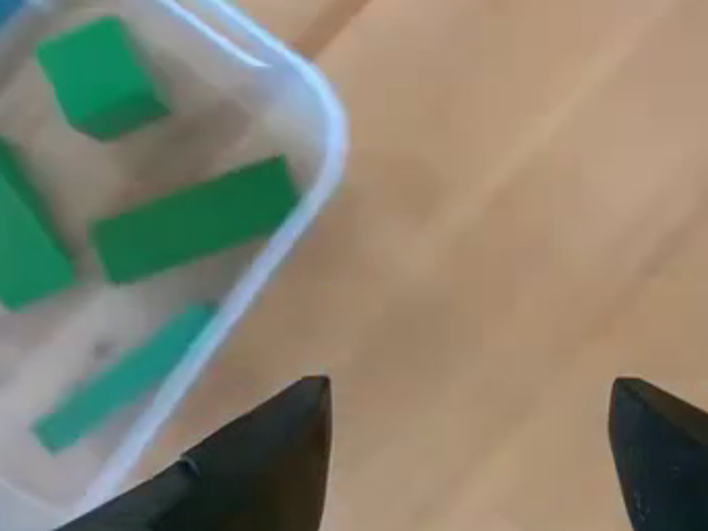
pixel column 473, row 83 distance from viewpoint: 268 millimeters
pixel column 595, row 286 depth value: 265 millimeters
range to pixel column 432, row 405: 267 millimeters
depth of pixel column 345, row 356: 269 millimeters
